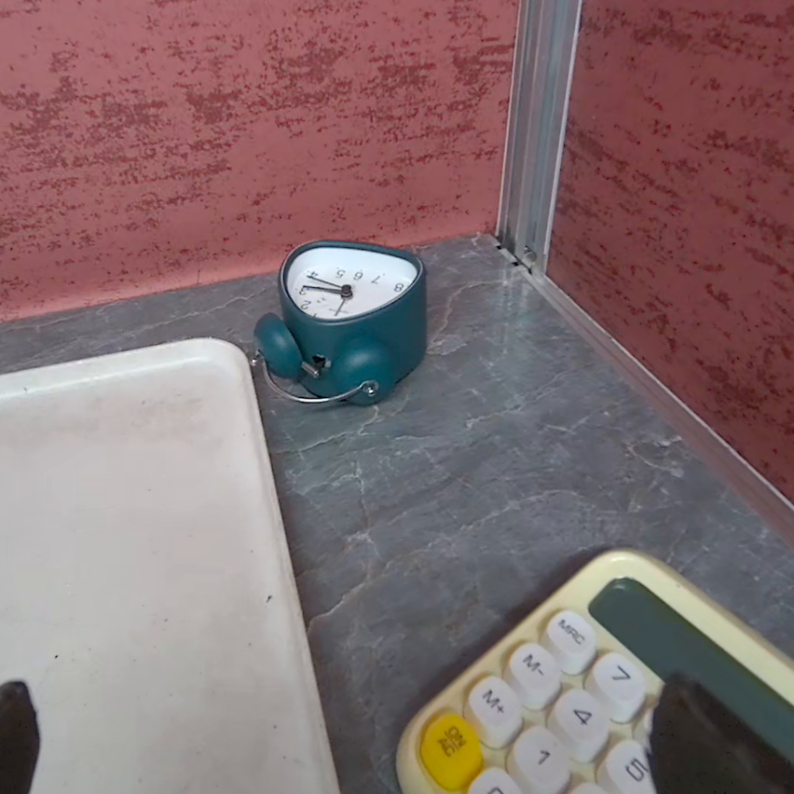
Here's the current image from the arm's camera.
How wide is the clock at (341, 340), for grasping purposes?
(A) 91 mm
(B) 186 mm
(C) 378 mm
A
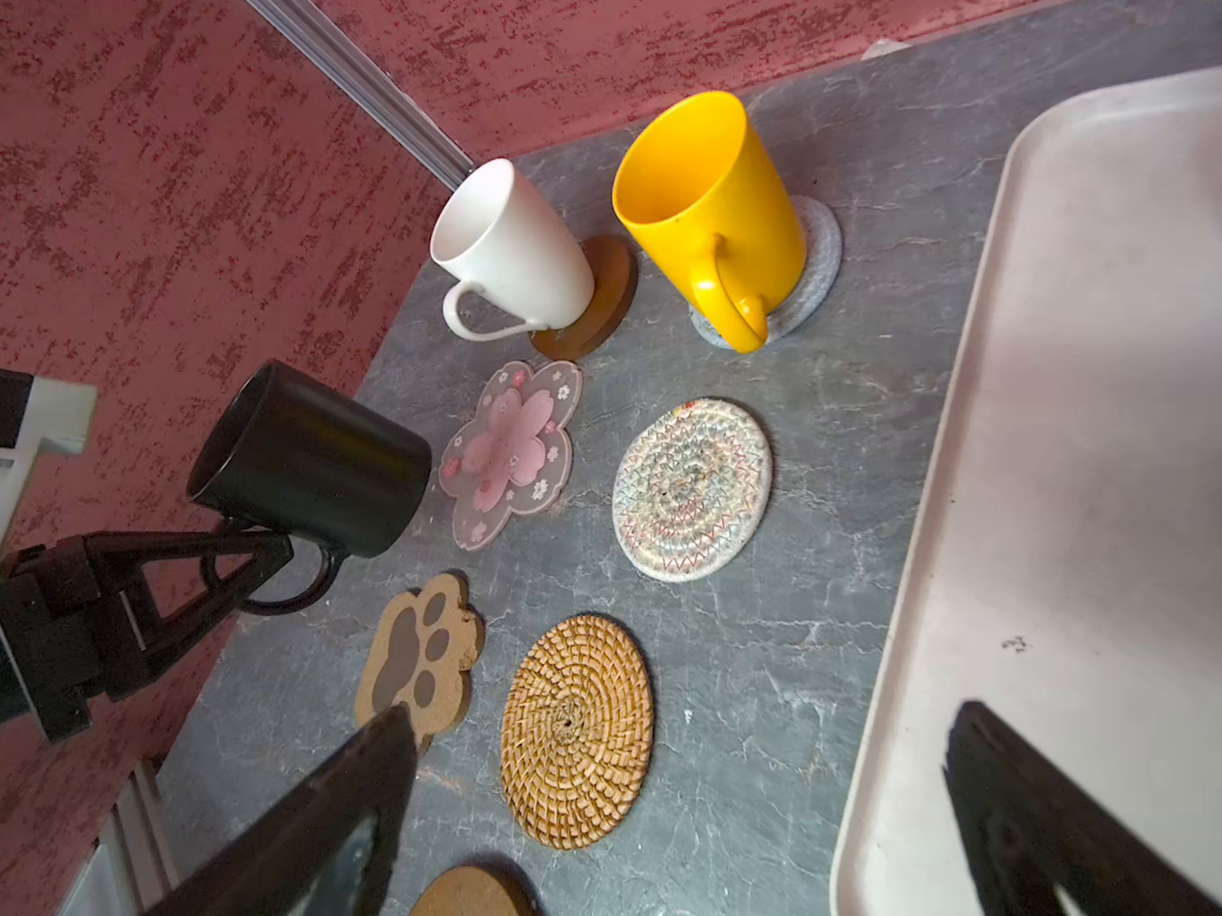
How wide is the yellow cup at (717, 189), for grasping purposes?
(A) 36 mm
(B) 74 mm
B
